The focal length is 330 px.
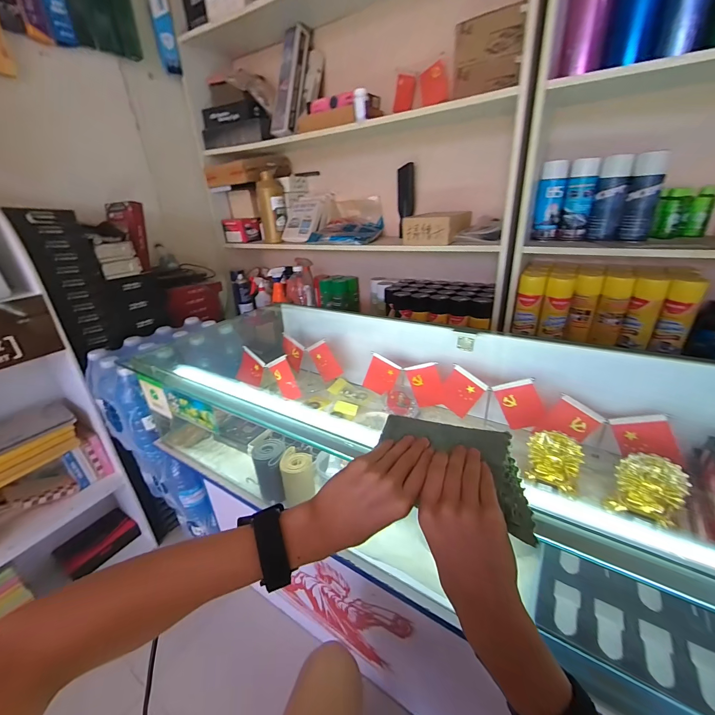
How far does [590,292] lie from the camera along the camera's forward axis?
0.921 m

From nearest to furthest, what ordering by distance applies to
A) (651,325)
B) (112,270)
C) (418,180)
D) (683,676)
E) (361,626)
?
1. (683,676)
2. (361,626)
3. (651,325)
4. (112,270)
5. (418,180)

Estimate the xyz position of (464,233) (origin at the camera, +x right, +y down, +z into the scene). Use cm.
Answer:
(34.1, -39.7, 106.5)

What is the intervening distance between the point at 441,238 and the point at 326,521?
942 millimetres

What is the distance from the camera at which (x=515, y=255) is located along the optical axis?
95.5 centimetres

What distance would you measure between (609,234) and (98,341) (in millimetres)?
1531

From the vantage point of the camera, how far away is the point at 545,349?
3.742ft

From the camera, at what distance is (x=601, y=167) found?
0.908m

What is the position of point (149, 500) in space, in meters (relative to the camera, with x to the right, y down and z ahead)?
(-0.753, 0.516, 1.207)

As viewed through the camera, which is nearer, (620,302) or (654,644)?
(654,644)

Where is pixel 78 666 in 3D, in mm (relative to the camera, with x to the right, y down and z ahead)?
(-196, 217, 235)

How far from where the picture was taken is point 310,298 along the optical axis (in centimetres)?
157.2

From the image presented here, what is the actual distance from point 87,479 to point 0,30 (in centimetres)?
129.9

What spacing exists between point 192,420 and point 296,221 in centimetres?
101.1

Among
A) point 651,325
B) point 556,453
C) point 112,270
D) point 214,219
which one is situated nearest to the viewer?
point 556,453

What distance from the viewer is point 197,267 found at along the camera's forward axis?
146.7 cm

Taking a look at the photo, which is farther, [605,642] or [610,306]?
[610,306]

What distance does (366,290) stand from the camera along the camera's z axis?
5.085 feet

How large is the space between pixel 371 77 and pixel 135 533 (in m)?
1.936

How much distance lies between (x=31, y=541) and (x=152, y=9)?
5.901 ft

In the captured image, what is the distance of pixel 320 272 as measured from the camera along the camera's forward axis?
1.641 m

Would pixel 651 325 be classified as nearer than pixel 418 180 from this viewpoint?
Yes

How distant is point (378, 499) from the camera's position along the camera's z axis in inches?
12.34
